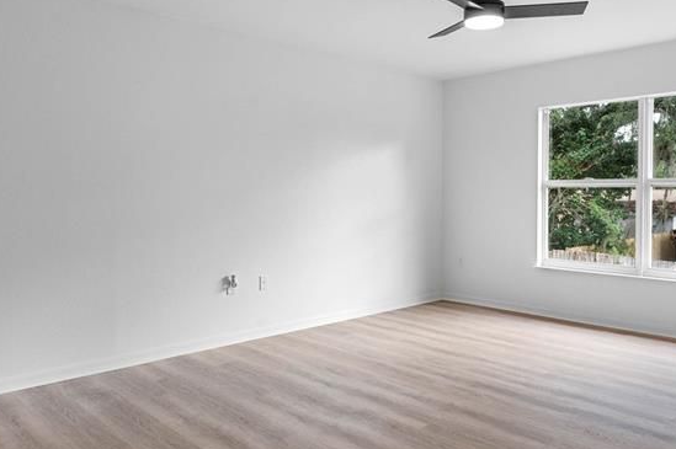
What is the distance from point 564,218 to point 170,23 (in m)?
4.05

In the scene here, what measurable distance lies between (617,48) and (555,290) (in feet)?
7.65

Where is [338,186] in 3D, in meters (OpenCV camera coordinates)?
(0.01, -0.38, 5.58)

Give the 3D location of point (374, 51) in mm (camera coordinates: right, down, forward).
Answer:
(346, -1606, 5296)

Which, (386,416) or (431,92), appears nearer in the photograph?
(386,416)

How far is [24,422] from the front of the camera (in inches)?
128

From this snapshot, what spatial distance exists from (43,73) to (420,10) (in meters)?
2.57

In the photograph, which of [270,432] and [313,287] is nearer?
[270,432]

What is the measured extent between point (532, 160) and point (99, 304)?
416cm

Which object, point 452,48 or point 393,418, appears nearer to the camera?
point 393,418

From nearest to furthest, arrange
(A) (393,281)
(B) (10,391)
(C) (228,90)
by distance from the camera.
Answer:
(B) (10,391), (C) (228,90), (A) (393,281)

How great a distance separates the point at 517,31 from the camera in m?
4.49

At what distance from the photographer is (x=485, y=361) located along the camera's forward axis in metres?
4.27

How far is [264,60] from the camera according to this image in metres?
4.94

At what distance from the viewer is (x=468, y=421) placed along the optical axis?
316 centimetres

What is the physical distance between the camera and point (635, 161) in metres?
5.25

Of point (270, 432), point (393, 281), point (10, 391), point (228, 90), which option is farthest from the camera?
point (393, 281)

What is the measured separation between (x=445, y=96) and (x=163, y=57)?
11.1ft

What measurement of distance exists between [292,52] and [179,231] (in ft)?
6.20

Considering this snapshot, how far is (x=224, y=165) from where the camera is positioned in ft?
15.5

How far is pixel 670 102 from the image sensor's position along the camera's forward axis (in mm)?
4975

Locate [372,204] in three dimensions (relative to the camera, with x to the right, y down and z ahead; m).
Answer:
(0.36, -0.21, 5.91)

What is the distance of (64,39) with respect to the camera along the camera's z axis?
3.88 meters
